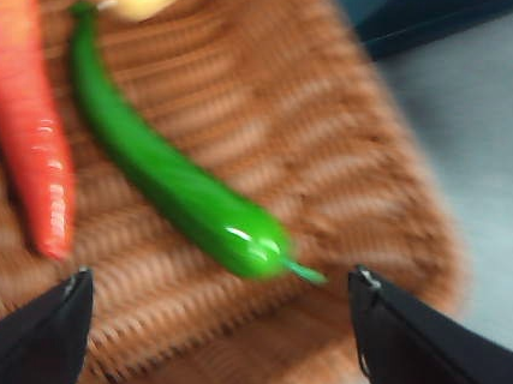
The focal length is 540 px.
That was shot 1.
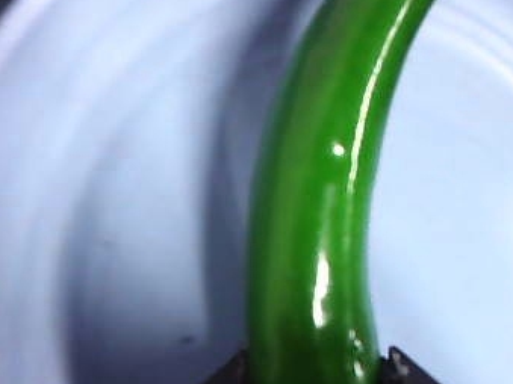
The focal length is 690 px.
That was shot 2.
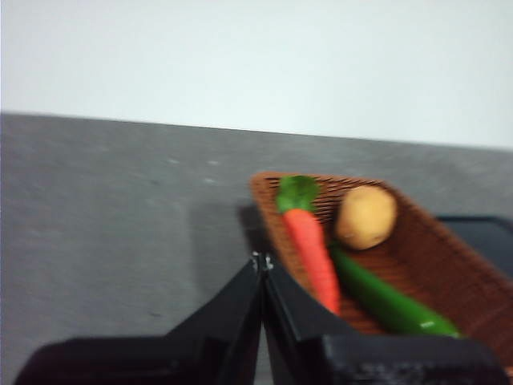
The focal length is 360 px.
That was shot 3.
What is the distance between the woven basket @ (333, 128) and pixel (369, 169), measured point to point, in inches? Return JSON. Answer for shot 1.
{"result_in": 1.1}
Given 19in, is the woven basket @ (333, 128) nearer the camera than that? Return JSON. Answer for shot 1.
{"result": true}
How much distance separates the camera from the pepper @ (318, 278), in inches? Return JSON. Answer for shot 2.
{"result_in": 4.4}
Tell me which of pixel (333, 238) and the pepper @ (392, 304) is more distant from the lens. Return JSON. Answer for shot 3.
{"result": "pixel (333, 238)"}
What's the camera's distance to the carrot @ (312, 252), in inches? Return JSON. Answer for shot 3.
{"result_in": 13.5}
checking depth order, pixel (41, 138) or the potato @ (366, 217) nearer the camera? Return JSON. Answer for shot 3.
{"result": "potato @ (366, 217)"}
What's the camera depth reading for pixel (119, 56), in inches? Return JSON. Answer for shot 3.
{"result_in": 25.8}
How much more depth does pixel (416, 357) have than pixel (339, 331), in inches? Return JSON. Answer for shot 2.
{"result_in": 2.0}
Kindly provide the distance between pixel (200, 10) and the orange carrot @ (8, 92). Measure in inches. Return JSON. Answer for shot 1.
{"result_in": 4.7}
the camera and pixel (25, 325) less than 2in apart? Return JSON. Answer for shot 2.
{"result": false}
